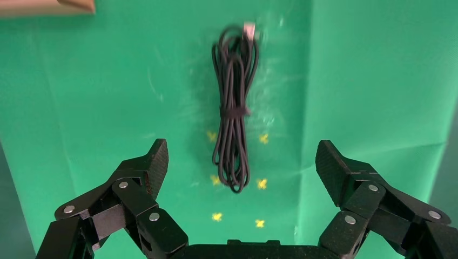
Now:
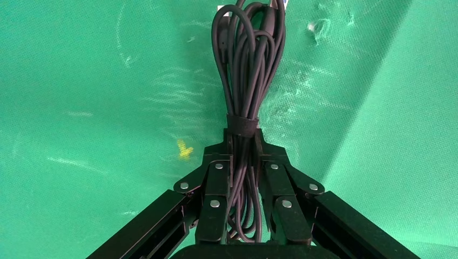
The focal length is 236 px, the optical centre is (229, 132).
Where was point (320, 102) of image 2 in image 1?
[282, 79]
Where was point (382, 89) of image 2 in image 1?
[322, 54]
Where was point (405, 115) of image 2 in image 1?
[348, 65]
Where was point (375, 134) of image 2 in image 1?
[330, 86]
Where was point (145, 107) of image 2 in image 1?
[180, 120]
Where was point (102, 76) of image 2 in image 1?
[151, 111]
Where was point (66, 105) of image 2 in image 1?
[139, 134]
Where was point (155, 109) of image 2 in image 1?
[186, 119]
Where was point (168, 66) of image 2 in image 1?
[183, 92]
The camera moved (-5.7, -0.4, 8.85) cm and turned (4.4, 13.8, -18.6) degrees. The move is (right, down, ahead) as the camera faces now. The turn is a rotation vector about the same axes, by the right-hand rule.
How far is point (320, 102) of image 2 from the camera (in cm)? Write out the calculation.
Same point in image 1: (282, 79)
Lens distortion: small
Without the rotation = (282, 79) rotated by (-4.4, -13.8, 18.6) degrees = (236, 109)
Shift in x = 236 - 320 = -84 px
Pixels from centre = 236 - 229 = 7 px
Depth = (focal length · move right - pixels from centre · move ahead) / shift = (236 · (-5.7) - 7 · 8.85) / (-84) = (-1345.2 - 61.95) / (-84) = -1407.15 / (-84) = 16.8 cm
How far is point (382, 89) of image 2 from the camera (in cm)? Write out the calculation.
Same point in image 1: (322, 54)
Lens distortion: small
Without the rotation = (322, 54) rotated by (-4.4, -13.8, 18.6) degrees = (276, 100)
Shift in x = 276 - 382 = -106 px
Pixels from centre = 276 - 229 = 47 px
Depth = (focal length · move right - pixels from centre · move ahead) / shift = (236 · (-5.7) - 47 · 8.85) / (-106) = (-1345.2 - 415.95) / (-106) = -1761.15 / (-106) = 16.6 cm
